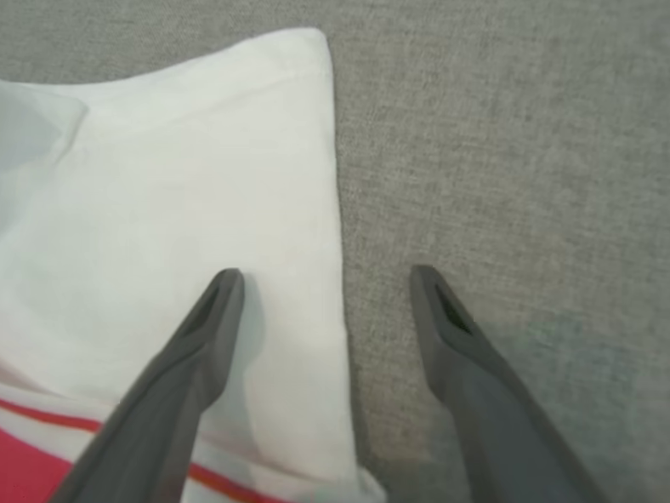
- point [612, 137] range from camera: 99 mm
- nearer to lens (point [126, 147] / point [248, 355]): Point [248, 355]
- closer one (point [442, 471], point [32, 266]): Point [442, 471]
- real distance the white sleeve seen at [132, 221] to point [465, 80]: 98 mm
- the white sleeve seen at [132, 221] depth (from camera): 116 mm
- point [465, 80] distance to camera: 109 mm
